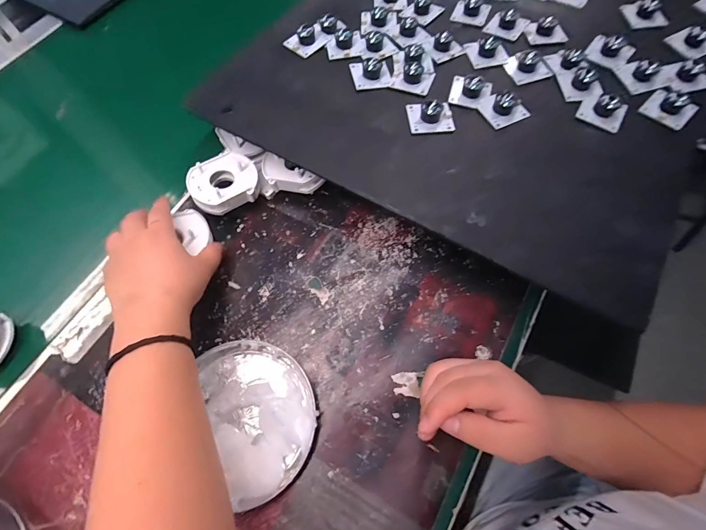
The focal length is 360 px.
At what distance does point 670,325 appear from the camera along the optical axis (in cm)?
126.9

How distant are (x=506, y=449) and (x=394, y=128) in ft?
0.988

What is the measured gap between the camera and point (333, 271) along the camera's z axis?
36.8 cm

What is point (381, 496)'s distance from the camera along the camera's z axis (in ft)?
0.945

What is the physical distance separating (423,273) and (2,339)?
0.404m

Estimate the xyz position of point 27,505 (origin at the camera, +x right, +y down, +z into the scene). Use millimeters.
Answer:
(-266, 197, 297)

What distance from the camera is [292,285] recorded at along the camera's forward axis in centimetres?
36.5

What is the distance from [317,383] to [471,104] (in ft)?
1.068

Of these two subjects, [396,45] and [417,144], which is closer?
[417,144]

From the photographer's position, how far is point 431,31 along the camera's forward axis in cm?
45.4

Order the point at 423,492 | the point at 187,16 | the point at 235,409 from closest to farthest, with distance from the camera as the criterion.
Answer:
the point at 423,492
the point at 235,409
the point at 187,16

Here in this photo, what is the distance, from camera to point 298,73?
42.0cm

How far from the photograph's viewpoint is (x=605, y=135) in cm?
37.8

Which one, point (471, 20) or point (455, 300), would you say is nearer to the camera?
point (455, 300)

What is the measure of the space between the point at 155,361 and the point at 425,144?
0.301m

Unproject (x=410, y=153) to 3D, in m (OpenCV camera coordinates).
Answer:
(0.057, -0.110, 0.358)

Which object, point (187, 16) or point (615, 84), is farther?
point (187, 16)

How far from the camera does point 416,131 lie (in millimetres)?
371

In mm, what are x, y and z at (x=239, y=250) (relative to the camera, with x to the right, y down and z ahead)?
(-119, -15, 382)

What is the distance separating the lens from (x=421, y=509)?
0.283 m

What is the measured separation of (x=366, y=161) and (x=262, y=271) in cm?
15.3

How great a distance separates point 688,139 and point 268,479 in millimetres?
522

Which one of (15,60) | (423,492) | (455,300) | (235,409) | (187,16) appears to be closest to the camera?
(423,492)
